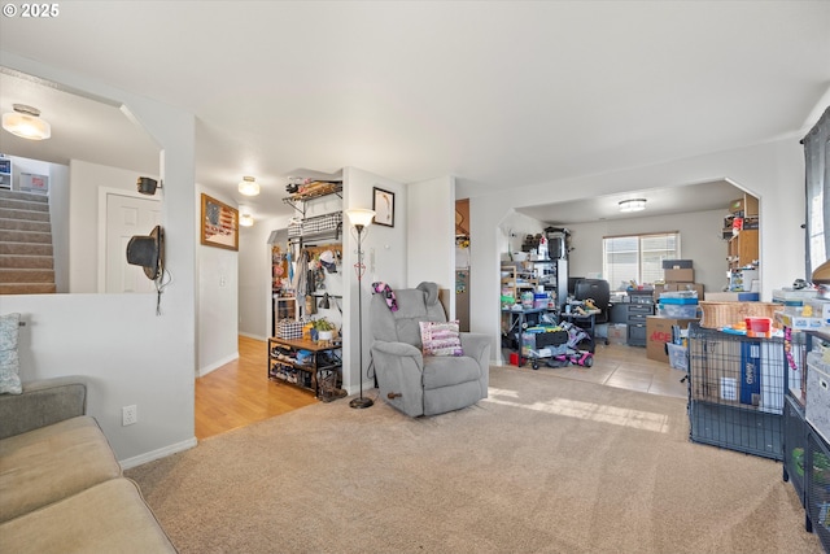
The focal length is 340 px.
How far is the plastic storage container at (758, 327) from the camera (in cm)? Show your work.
Endpoints: (745, 327), (772, 327)
Physical size ~ 17.4 cm
Apparent size = 772 - 745 = 27 px
Depth = focal length * physical size / apparent size = 340 * 17.4 / 27 = 219.1 cm
